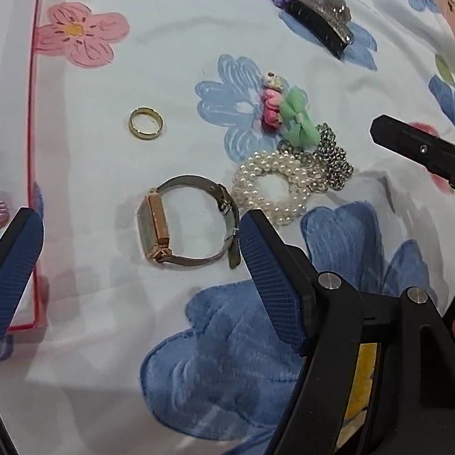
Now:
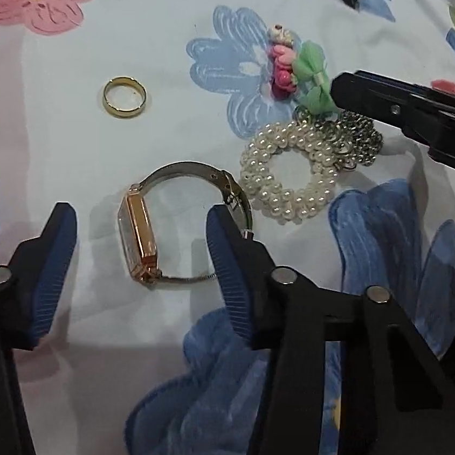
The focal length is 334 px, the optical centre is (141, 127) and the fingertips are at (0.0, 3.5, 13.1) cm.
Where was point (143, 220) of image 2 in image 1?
[160, 214]
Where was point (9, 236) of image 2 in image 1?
[51, 223]
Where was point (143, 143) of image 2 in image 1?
[159, 159]
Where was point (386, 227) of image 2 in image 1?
[348, 236]
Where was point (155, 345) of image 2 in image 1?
[164, 309]
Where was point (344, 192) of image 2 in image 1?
[314, 208]
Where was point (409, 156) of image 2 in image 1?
[376, 185]
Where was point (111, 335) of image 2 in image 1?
[129, 302]
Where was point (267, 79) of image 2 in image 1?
[258, 117]
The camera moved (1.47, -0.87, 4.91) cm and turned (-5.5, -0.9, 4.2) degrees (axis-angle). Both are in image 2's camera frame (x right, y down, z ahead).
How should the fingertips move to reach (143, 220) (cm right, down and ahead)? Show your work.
Match in image 1: (160, 214)
Lens distortion: small
Corrected for the turn = (160, 214) rotated by (5.5, 0.9, -4.2) degrees = (170, 179)
Shift in y = 179 - 220 = -41 px
Pixels from centre = 179 - 127 = 52 px
Depth = (focal length * move down - pixels from centre * move ahead) / shift = (334 * (-0.87) - 52 * 4.91) / (-41) = (-290.58 - 255.32) / (-41) = -545.9 / (-41) = 13.3 cm
Right of the camera = (x - centre x) * depth / focal length = (143 - 141) * 13.3 / 334 = 0.1 cm
Down from the camera = (y - centre y) * depth / focal length = (220 - 127) * 13.3 / 334 = 3.7 cm
From the fingertips = (right, down, depth) - fingertips = (0.1, 3.7, 13.3) - (0.0, 3.5, 13.1) = (0.1, 0.2, 0.2) cm
If I closed now, would that point be between the fingertips? yes
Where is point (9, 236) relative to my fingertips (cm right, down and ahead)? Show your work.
Match in image 1: (51, 223)
Lens distortion: too large to triangulate
Estimated depth ~ 13.4 cm
Right of the camera ~ -5.8 cm
Down from the camera ~ 4.8 cm
From the fingertips = (right, down, depth) - fingertips = (-5.8, 4.8, 13.4) - (0.0, 3.5, 13.1) = (-5.8, 1.3, 0.3) cm
If I closed now, would that point be between the fingertips? no
